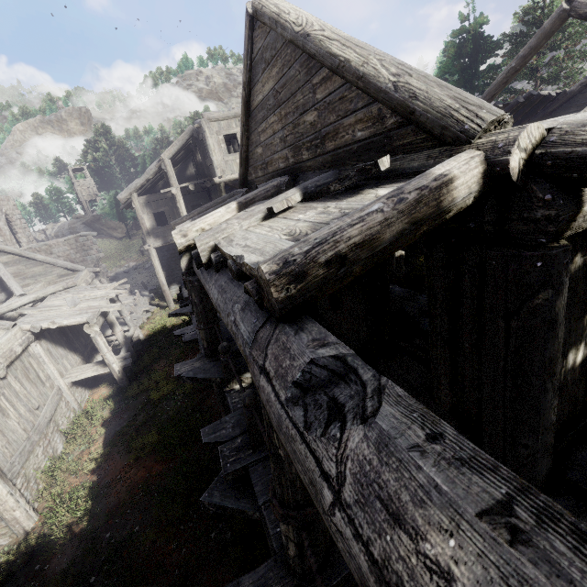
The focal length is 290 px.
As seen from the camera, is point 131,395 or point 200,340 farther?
point 131,395

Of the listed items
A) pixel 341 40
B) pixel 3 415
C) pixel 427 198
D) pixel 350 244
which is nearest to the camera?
pixel 350 244

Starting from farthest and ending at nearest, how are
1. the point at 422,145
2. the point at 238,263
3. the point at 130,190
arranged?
1. the point at 130,190
2. the point at 422,145
3. the point at 238,263

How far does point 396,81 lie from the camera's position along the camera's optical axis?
3023 millimetres

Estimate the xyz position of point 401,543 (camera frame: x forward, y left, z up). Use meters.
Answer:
(0.74, -0.27, -0.63)

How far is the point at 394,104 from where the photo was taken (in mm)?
3086

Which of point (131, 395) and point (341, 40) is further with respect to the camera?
point (131, 395)

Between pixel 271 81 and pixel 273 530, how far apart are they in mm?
6928

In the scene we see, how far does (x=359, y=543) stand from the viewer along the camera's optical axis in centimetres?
84

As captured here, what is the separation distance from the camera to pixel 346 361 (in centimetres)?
144

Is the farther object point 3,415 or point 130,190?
point 130,190

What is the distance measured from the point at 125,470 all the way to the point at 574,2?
18.5 metres

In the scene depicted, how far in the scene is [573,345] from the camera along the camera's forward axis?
2.76 m

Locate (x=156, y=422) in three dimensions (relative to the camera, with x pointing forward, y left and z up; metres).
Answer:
(10.41, 4.87, -4.57)

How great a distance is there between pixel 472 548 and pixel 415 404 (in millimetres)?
439

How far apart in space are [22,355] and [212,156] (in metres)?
11.8

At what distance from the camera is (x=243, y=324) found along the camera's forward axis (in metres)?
2.31

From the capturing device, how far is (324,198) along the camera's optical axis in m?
3.73

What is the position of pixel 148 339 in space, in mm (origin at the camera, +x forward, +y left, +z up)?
(17469, 8652, -2757)

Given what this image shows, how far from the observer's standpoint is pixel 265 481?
345 cm

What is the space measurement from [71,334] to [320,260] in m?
16.8

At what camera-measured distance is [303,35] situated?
13.5ft

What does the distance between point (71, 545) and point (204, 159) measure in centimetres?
1695
